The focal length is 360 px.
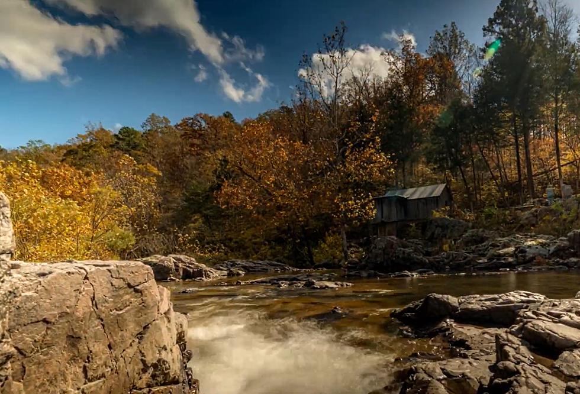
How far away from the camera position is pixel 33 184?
11055mm

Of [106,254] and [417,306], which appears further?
[106,254]

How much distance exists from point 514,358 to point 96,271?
6177 millimetres

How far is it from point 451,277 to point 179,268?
1562 cm

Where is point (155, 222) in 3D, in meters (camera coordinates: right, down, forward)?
(-12.46, 2.39, 33.22)

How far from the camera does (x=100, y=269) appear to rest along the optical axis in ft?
16.2

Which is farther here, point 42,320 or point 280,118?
point 280,118

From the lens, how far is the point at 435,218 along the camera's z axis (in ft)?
99.4

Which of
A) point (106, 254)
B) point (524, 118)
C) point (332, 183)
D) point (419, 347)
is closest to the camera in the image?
point (419, 347)

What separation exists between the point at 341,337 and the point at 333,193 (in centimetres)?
1904

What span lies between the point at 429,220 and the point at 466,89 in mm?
25316

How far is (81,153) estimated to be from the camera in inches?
1688

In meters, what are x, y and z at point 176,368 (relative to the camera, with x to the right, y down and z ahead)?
(-1.78, 2.69, 5.59)

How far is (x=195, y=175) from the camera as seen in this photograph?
141 ft

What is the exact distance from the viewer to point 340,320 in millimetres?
9625

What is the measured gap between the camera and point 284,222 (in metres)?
29.1

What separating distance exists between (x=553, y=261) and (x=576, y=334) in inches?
644

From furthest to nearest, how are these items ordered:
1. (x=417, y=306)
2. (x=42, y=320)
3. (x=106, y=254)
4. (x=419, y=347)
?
(x=106, y=254) → (x=417, y=306) → (x=419, y=347) → (x=42, y=320)

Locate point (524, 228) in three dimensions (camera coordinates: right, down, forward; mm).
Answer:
(17588, 2379, 26844)

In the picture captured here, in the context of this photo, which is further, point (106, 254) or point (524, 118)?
point (524, 118)

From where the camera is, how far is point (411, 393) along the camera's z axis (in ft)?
17.1

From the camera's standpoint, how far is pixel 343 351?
7.43m

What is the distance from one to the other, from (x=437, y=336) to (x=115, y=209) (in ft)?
46.8
